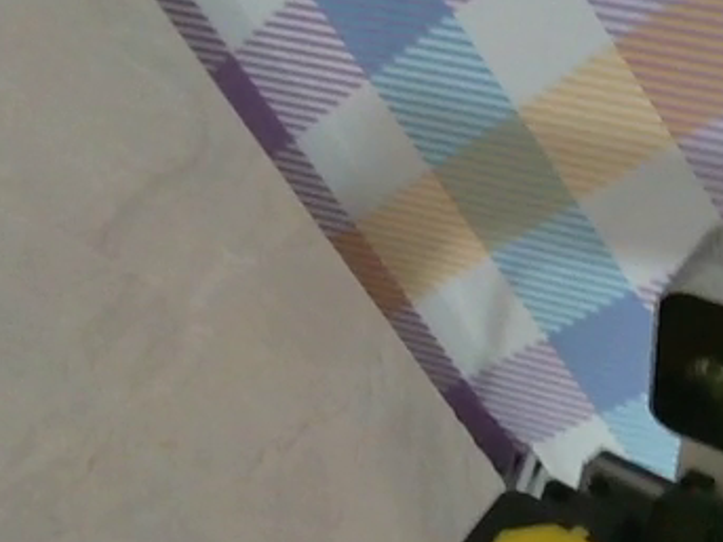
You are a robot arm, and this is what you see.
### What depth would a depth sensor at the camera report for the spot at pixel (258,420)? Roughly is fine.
51 cm.

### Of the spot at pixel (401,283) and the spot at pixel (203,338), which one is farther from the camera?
The spot at pixel (401,283).

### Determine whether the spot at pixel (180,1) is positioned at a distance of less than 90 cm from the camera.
Yes.

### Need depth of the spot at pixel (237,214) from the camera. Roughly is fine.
60 cm.

